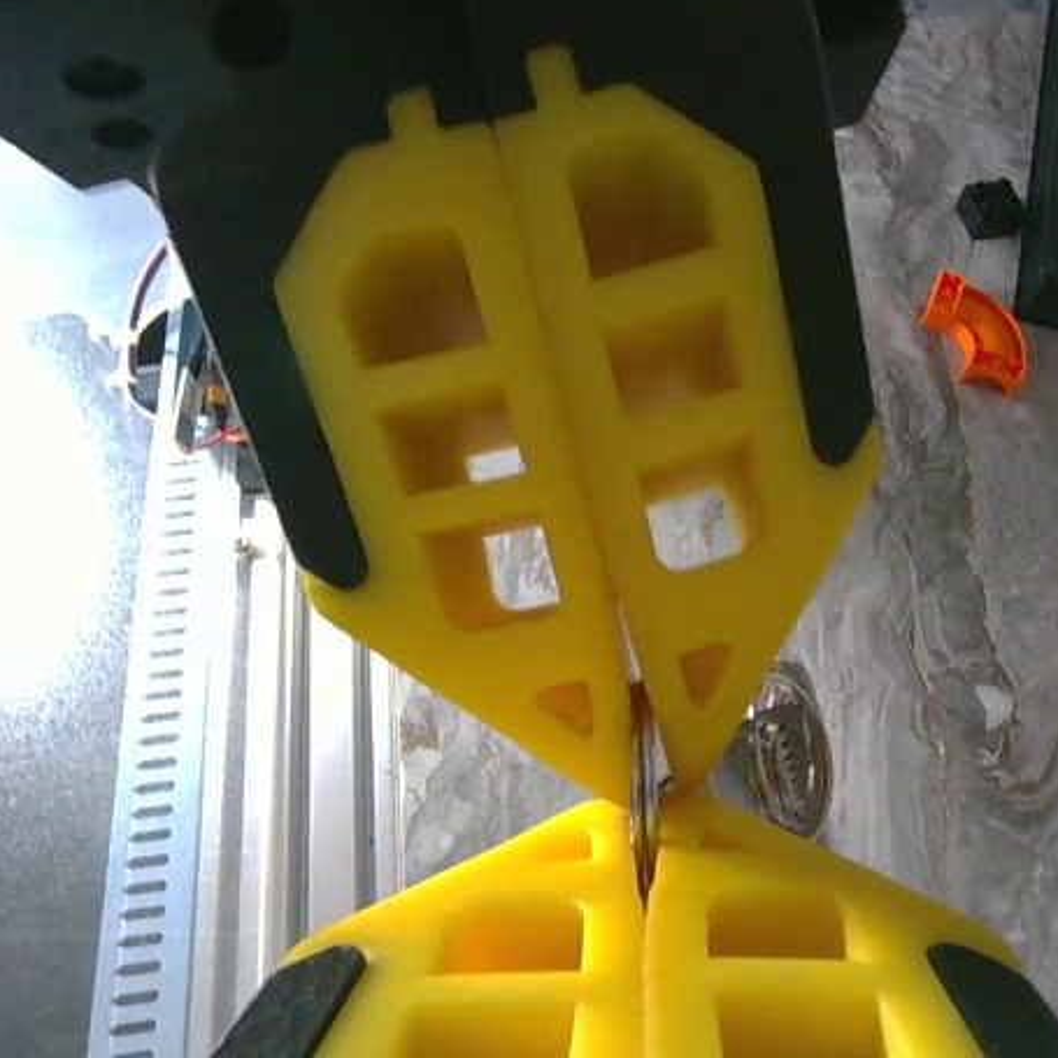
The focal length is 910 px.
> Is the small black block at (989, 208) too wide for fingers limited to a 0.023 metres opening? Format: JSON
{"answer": true}
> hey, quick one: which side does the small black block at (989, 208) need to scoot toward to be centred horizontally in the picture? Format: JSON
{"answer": "left"}
